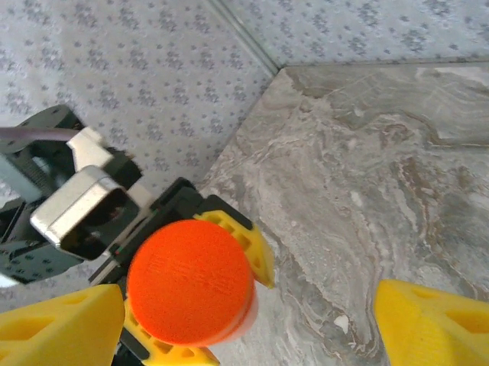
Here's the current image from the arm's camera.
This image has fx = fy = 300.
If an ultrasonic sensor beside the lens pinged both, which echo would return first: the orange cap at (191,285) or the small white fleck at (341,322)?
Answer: the orange cap
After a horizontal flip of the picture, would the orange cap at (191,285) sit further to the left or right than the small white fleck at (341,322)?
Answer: right
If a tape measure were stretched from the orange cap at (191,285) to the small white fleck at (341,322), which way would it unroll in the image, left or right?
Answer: right
